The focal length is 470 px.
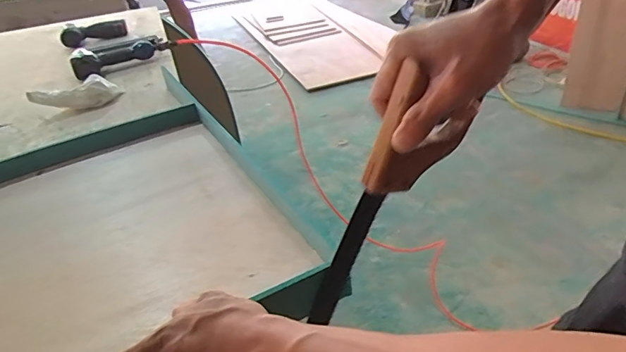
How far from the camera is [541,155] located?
202.6 centimetres

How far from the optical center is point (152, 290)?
1.586 feet

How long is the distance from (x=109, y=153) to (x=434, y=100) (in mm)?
577

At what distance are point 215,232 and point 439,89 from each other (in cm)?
31.9

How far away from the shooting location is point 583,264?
5.180ft

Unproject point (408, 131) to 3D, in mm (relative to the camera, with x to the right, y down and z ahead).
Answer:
(73, -34, 357)

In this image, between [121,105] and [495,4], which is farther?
[121,105]

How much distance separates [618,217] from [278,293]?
1.793 meters

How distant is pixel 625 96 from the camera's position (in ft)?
7.165

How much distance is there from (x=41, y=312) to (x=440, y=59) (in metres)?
0.438

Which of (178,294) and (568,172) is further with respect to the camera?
(568,172)

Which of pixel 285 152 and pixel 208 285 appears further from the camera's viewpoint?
pixel 285 152

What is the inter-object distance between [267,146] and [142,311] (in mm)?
1851

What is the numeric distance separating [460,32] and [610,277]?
352 mm

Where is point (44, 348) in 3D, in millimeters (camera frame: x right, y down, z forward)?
(-243, 157, 425)

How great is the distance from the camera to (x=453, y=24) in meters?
0.352

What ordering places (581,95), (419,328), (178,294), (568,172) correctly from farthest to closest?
(581,95) → (568,172) → (419,328) → (178,294)

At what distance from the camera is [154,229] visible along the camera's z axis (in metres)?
0.569

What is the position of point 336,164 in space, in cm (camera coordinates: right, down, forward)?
(11.5, -5.6, 227.9)

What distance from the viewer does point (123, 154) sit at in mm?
744

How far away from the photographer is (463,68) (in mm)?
334

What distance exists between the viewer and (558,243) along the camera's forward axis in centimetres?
169.7

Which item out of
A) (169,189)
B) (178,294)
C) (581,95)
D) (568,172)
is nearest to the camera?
(178,294)
